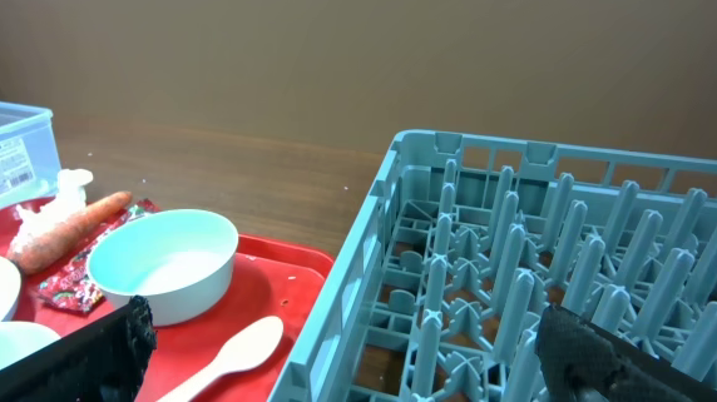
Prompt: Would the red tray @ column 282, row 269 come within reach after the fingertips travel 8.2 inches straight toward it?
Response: no

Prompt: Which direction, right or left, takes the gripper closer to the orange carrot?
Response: left

